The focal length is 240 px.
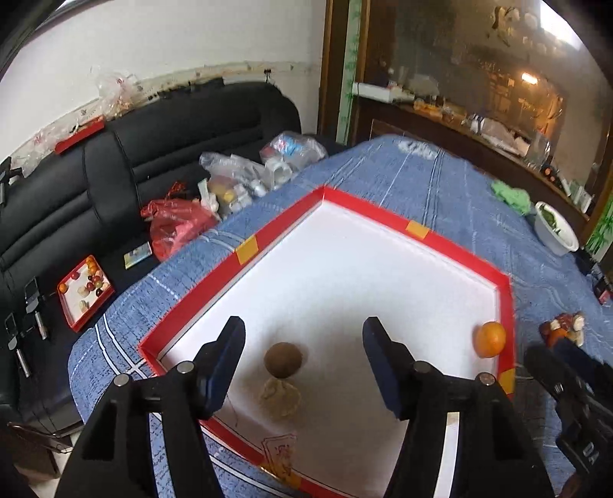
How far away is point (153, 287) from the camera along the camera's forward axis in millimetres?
186

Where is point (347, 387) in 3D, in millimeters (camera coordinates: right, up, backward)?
(31, -90, -148)

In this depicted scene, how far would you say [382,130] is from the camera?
940 mm

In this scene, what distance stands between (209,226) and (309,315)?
21.78 inches

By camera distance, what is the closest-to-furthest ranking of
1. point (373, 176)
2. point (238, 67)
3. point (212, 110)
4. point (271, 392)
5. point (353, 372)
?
point (271, 392) → point (353, 372) → point (373, 176) → point (212, 110) → point (238, 67)

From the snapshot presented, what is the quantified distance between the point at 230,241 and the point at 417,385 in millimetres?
210

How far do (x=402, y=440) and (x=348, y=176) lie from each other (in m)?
0.36

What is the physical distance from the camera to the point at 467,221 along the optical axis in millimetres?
321

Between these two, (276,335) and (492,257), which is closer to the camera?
(276,335)

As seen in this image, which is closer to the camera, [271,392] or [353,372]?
[271,392]

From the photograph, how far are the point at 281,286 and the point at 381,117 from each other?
1.05 m

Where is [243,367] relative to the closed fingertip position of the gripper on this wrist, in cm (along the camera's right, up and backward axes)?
(-4.3, -4.2, -2.3)

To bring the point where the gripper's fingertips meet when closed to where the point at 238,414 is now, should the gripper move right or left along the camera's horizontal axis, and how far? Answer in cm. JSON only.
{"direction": "left", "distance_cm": 4.3}

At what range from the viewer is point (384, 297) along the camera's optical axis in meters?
0.20

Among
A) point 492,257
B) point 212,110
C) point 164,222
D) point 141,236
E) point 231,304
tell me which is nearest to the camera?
point 231,304

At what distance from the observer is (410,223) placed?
24.7 centimetres

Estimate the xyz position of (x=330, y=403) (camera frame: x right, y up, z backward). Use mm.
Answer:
(18, -98, -139)

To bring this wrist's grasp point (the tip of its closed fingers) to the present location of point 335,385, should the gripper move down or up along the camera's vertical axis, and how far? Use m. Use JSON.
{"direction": "down", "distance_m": 0.054}

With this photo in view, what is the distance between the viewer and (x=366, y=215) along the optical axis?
0.27m

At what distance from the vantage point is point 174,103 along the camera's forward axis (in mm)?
726

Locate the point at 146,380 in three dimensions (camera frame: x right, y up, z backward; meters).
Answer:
(-0.059, -0.045, -0.065)

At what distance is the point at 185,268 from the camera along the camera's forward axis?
0.663 feet

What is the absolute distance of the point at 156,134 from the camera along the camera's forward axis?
2.303ft

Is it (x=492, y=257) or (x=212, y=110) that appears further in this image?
(x=212, y=110)

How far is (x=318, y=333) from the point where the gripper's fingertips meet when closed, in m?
0.05

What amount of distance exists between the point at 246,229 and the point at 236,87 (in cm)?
101.9

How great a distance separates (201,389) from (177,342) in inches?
4.53
